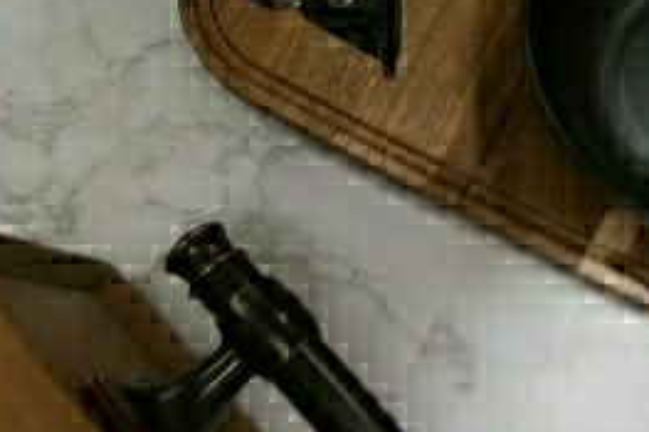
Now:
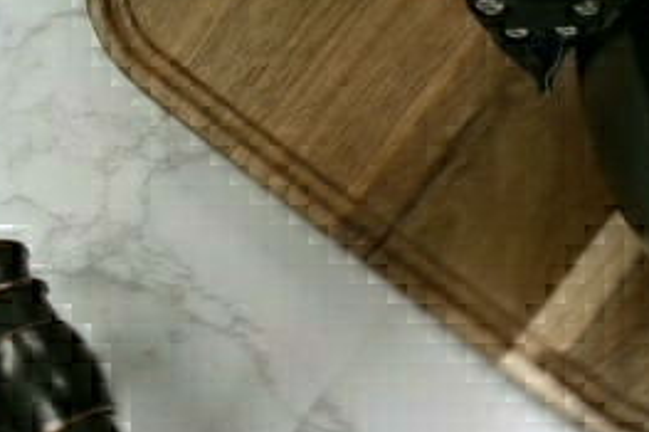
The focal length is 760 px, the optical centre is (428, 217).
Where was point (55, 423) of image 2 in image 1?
[287, 348]
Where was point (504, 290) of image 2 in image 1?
[570, 212]
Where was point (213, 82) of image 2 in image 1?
[305, 84]
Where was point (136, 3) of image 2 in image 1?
[228, 28]
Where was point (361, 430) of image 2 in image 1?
[472, 341]
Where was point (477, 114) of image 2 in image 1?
[525, 79]
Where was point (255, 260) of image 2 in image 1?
[361, 223]
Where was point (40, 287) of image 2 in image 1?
[244, 254]
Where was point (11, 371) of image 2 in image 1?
[244, 316]
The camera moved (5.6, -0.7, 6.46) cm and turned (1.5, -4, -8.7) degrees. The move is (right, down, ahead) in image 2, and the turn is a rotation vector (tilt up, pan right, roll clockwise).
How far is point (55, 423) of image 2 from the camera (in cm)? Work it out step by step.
In image 1: (287, 348)
Lens distortion: small
Corrected for the turn = (287, 348) rotated by (-1.5, 4, 8.7) degrees = (321, 348)
Disparity in x = 321 − 55 = 266 px
Pixels from centre = 321 − 428 = -107 px
Depth = (focal length × move right − pixels from centre × move ahead) / disparity = (760 × 5.6 − (-107) × 6.46) / 266 = (4256 − (-691.22)) / 266 = 4947.22 / 266 = 18.6 cm
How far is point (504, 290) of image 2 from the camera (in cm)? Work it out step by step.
In image 1: (570, 212)
Lens distortion: small
Corrected for the turn = (570, 212) rotated by (-1.5, 4, 8.7) degrees = (623, 258)
Disparity in x = 623 − 504 = 119 px
Pixels from centre = 623 − 428 = 195 px
Depth = (focal length × move right − pixels from centre × move ahead) / disparity = (760 × 5.6 − 195 × 6.46) / 119 = (4256 − 1259.7) / 119 = 2996.3 / 119 = 25.2 cm
